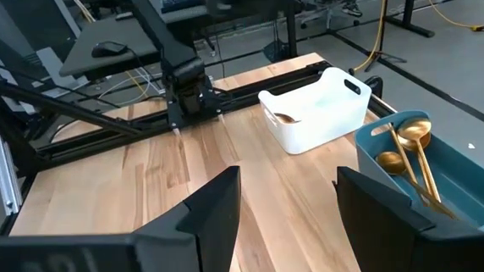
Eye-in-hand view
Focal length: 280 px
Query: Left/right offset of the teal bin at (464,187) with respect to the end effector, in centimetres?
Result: Maybe 28.5 cm to the right.
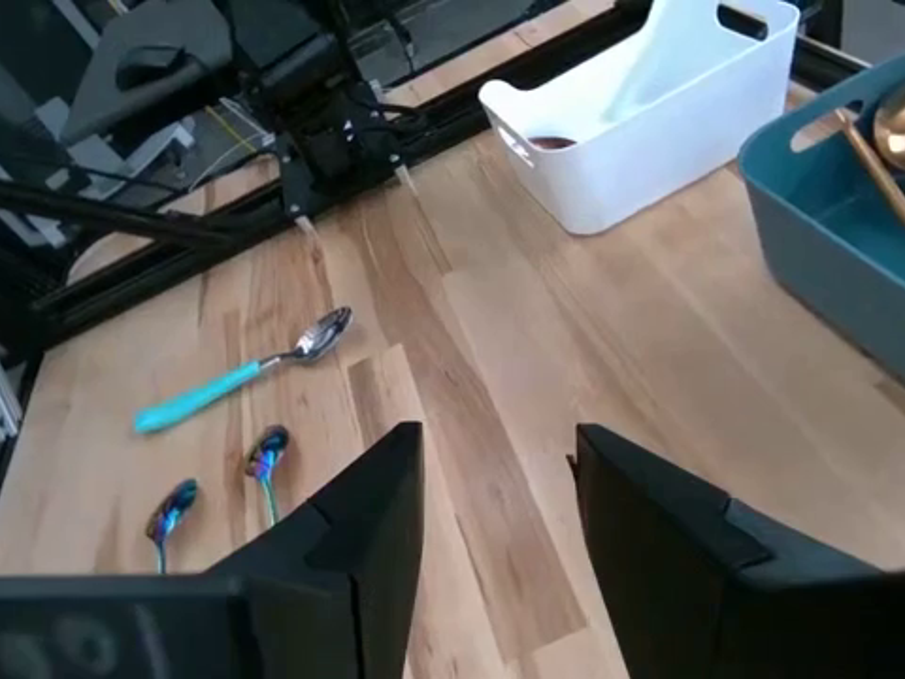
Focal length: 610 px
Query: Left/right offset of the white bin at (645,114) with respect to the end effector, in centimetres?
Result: Maybe 11.3 cm to the right.
